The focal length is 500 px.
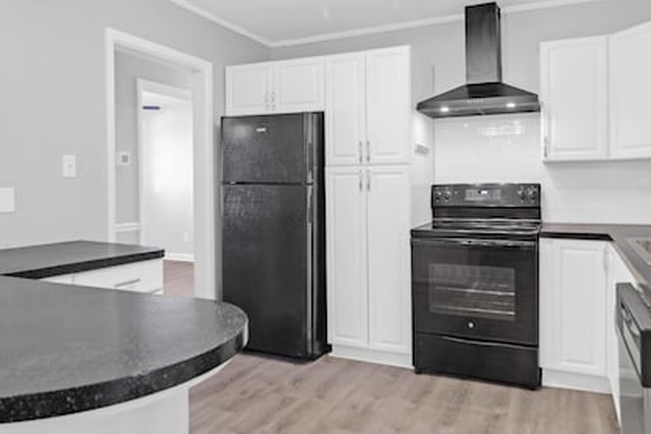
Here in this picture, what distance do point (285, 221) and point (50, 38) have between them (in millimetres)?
1675

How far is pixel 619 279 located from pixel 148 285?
2181 mm

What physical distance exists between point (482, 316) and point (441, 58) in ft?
6.36

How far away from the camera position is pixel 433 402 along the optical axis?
9.06ft

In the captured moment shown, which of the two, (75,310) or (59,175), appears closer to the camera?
(75,310)

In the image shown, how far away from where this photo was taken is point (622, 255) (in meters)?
1.98

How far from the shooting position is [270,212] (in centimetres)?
348

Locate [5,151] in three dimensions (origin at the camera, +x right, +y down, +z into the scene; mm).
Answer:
(-1486, -307, 2417)

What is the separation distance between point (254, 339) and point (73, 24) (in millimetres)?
2215

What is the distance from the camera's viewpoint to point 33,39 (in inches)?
99.3

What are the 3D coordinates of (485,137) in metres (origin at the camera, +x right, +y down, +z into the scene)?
(1.16, -0.58, 3.58)

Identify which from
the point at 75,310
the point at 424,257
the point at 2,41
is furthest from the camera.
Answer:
the point at 424,257

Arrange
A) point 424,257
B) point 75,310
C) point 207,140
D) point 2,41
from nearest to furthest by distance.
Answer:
point 75,310
point 2,41
point 424,257
point 207,140

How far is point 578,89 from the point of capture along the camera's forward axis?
2993 millimetres

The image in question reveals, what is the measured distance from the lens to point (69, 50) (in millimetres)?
2700

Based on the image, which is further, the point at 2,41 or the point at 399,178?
the point at 399,178

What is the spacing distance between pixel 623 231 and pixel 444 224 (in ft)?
3.53

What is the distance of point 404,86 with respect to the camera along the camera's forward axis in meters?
3.23

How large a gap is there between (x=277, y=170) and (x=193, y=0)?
128cm

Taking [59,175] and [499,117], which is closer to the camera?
[59,175]

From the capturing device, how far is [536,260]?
2.84 meters

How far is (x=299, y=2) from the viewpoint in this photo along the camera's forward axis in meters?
3.45

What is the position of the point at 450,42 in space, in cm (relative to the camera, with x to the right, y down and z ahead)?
(94, -131, 371)
